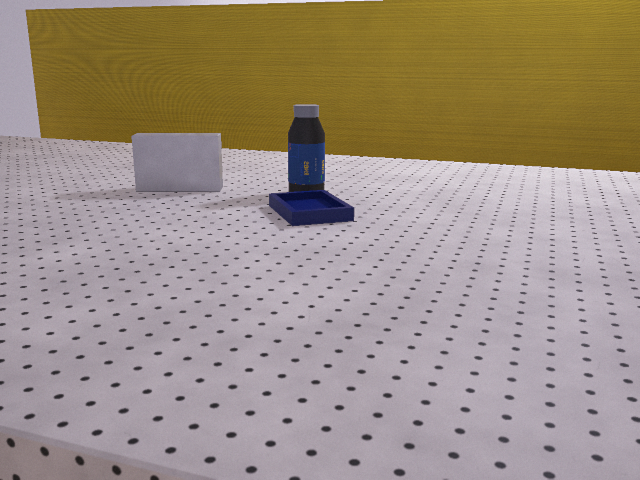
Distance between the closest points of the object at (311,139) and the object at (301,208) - 30 mm
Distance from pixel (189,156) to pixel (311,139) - 152 mm
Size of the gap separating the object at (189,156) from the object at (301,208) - 99 mm
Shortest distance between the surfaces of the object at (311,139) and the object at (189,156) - 84 mm
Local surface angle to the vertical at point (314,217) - 0 deg
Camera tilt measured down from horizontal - 16 deg
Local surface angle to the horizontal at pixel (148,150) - 90 deg
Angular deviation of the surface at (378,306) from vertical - 90 deg
